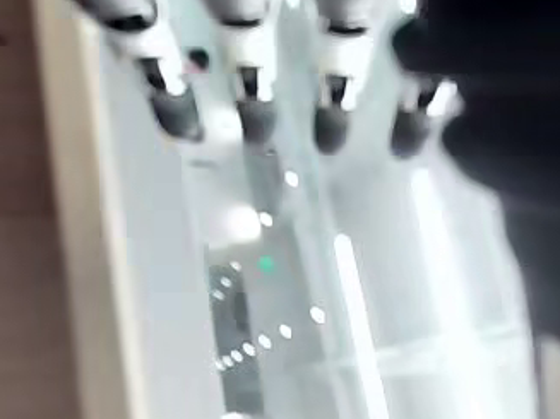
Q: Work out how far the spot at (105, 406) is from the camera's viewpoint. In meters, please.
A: Approximately 0.152 meters.
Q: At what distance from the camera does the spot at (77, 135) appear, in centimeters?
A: Approximately 17.4 centimeters.
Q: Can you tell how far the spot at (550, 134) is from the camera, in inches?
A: Approximately 2.3 inches.
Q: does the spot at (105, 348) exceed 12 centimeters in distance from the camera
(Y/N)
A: Y.
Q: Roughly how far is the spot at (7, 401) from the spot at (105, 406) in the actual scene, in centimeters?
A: Approximately 24.2 centimeters.
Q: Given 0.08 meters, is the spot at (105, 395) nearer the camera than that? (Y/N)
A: N.
